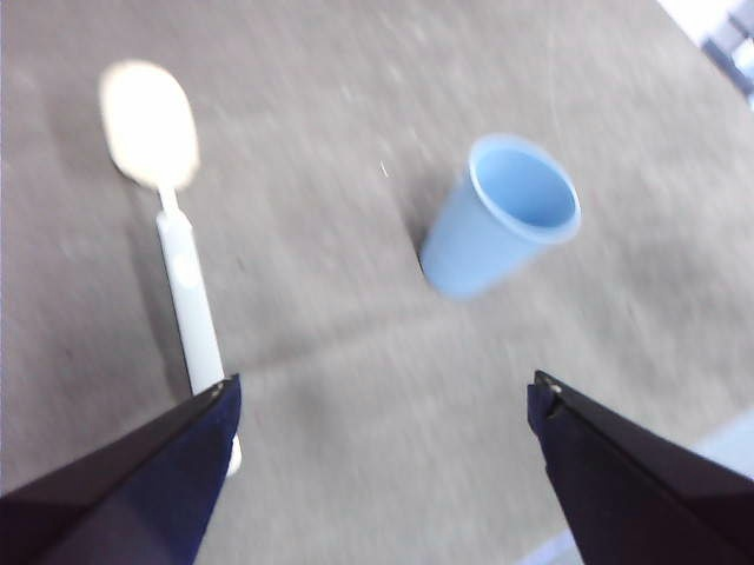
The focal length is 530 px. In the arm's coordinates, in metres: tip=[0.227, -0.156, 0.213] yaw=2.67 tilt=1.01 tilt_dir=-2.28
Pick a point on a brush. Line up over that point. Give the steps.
Brush: at (170, 211)
Where the gripper would land: (255, 537)
Error right in the image ≈ -0.086 m
Error up in the image ≈ 0.188 m
Image right, in the arm's axes = (cos(yaw), sin(yaw)) = (cos(2.67), sin(2.67)) = (-0.891, 0.454)
Image up, in the arm's axes = (-sin(yaw), cos(yaw)) = (-0.454, -0.891)
Move = error right · image right + error up · image up = -0.086 · (-0.891, 0.454) + 0.188 · (-0.454, -0.891) = (-0.009, -0.207) m
New position = tip + move = (0.227, -0.156) + (-0.009, -0.207) = (0.218, -0.363) m
Length of the move = √((-0.009)² + (-0.207)²) = 0.207 m
Lined up before the move (within 0.02 m)? 0.207 ≥ 0.02, so no
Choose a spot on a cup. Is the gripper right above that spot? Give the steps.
Cup: at (501, 215)
Where the gripper would land: (255, 537)
Error right in the image ≈ 0.106 m
Error up in the image ≈ 0.165 m
Image right, in the arm's axes = (cos(yaw), sin(yaw)) = (cos(2.67), sin(2.67)) = (-0.891, 0.454)
Image up, in the arm's axes = (-sin(yaw), cos(yaw)) = (-0.454, -0.891)
Move = error right · image right + error up · image up = 0.106 · (-0.891, 0.454) + 0.165 · (-0.454, -0.891) = (-0.169, -0.099) m
New position = tip + move = (0.227, -0.156) + (-0.169, -0.099) = (0.058, -0.255) m
Length of the move = √((-0.169)² + (-0.099)²) = 0.196 m
Lined up (within 0.02 m)? 0.196 ≥ 0.02, so no
